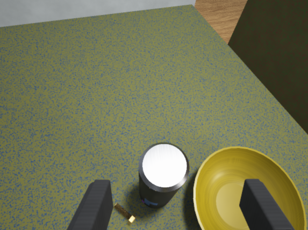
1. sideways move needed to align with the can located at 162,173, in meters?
left by 0.011 m
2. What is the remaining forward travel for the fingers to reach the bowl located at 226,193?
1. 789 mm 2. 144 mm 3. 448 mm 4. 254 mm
2. 144 mm
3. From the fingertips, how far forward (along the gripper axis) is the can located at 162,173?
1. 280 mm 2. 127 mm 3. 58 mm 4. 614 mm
3. 58 mm
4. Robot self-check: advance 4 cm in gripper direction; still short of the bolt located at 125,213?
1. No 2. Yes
2. Yes
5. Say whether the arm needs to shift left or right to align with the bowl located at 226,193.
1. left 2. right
2. right
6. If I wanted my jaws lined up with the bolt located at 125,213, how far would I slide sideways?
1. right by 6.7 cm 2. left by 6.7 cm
2. left by 6.7 cm
